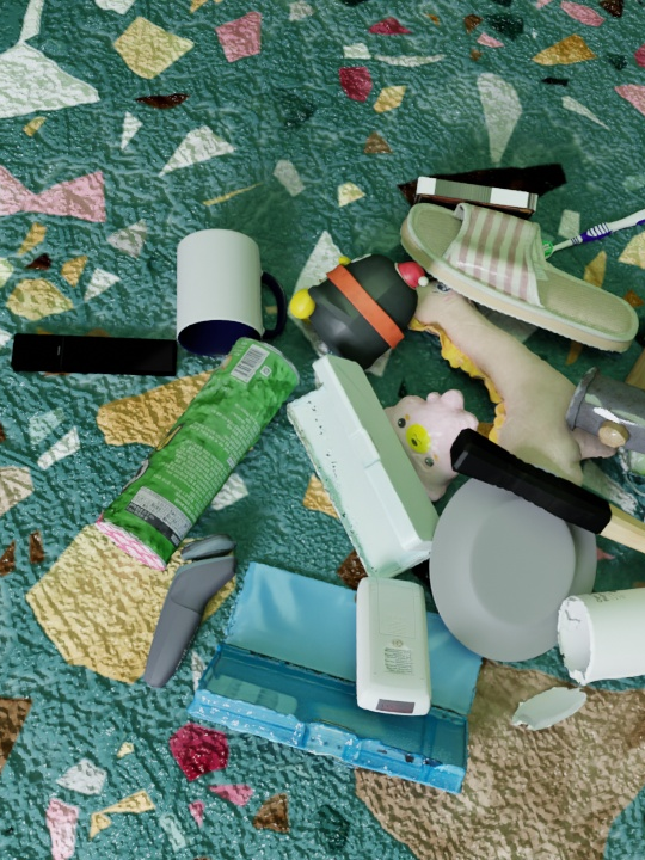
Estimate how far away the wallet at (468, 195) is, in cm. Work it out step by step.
Edge pixels: (415, 188), (536, 207)
True size ≈ 12.7 cm
Apparent size = √((536 - 415)² + (207 - 188)²) = 122 px
Focal length ≈ 1100 px
Depth = focal length · true size / apparent size = 1100 · 12.7 / 122 = 114.5 cm
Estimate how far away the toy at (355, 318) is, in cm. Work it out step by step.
Edge pixels: (412, 261), (328, 350)
True size ≈ 11.7 cm
Apparent size = √((412 - 328)² + (350 - 261)²) = 122 px
Depth = focal length · true size / apparent size = 1100 · 11.7 / 122 = 105.5 cm
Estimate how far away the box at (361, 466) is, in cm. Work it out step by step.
Edge pixels: (313, 363), (415, 566)
True size ≈ 20.9 cm
Apparent size = √((415 - 313)² + (566 - 363)²) = 227 px
Depth = focal length · true size / apparent size = 1100 · 20.9 / 227 = 101.3 cm
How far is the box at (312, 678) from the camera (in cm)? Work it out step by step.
Edge pixels: (198, 679), (468, 759)
True size ≈ 24.2 cm
Apparent size = √((468 - 198)² + (759 - 679)²) = 282 px
Depth = focal length · true size / apparent size = 1100 · 24.2 / 282 = 94.4 cm
